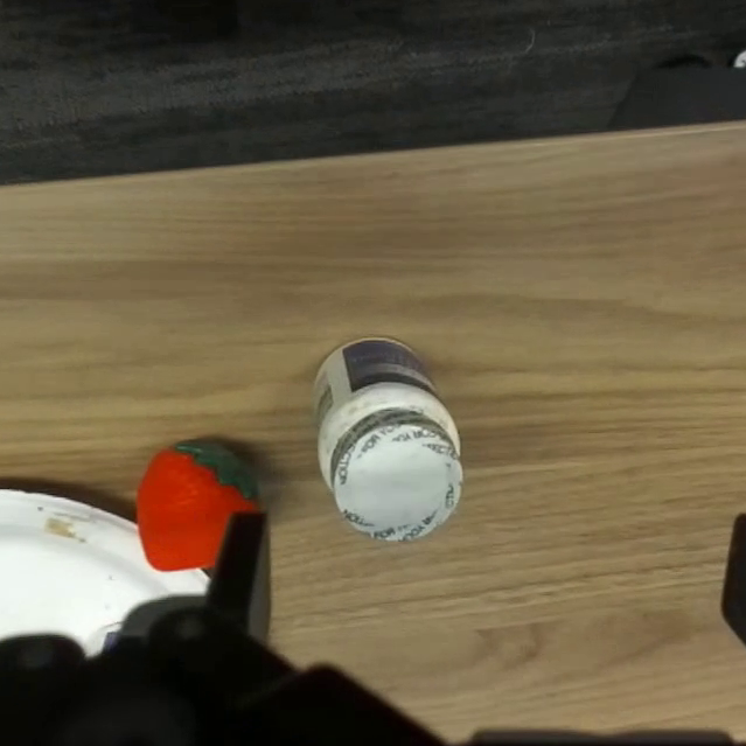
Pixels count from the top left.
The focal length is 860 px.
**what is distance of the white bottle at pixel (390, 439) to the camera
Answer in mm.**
255 millimeters

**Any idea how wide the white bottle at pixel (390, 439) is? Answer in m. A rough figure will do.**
0.05 meters

